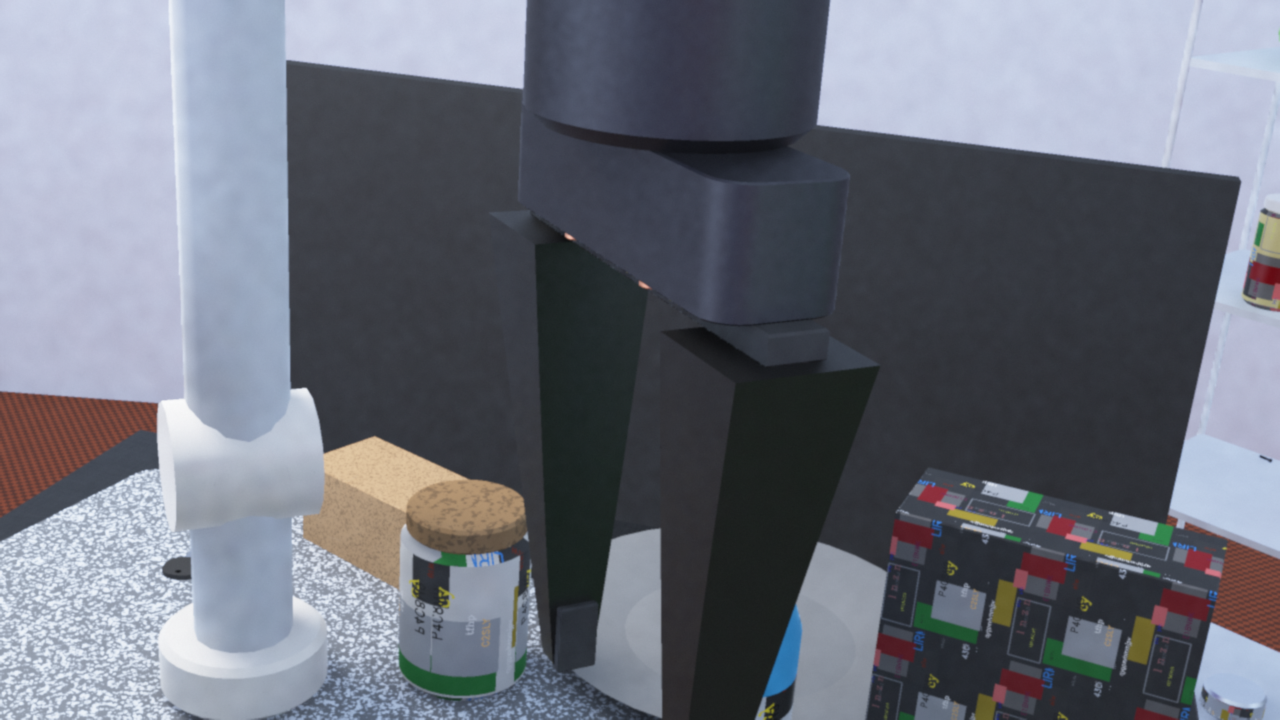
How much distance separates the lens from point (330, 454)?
1.017 m

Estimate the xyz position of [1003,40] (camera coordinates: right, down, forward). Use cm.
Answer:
(80.2, -70.5, 322.5)

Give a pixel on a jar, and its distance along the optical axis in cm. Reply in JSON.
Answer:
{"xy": [464, 590], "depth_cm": 82.2}

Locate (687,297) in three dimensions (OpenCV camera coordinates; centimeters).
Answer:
(0.8, -1.1, 25.4)

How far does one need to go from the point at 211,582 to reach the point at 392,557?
0.173 m

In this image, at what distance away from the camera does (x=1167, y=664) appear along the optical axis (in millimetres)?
653

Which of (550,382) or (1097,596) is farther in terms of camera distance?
(1097,596)

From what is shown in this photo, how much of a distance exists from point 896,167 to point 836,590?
1.277ft

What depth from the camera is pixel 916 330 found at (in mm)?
1247

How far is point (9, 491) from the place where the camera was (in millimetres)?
3075

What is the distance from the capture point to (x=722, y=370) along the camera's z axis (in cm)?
24.6

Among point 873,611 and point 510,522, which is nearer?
point 510,522

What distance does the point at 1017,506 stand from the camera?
2.304 ft

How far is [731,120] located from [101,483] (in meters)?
0.938

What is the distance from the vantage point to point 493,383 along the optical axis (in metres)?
1.371

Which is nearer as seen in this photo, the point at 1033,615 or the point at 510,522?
the point at 1033,615

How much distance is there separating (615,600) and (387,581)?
6.02 inches

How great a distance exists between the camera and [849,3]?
3205 mm
